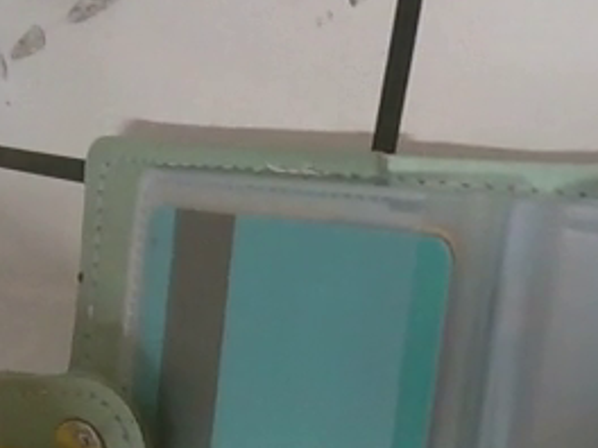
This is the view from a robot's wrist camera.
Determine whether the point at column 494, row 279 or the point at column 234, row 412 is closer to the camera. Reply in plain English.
Between the point at column 494, row 279 and the point at column 234, row 412, the lens is nearest to the point at column 494, row 279.
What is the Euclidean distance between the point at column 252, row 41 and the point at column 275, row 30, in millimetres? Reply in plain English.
A straight line from the point at column 252, row 41 to the point at column 275, row 30 would be 4 millimetres long.
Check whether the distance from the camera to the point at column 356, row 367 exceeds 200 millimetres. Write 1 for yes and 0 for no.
0
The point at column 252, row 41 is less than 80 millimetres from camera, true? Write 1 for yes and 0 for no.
0
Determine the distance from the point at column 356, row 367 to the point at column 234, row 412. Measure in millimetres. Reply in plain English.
From the point at column 356, row 367 to the point at column 234, row 412 it is 22 millimetres.
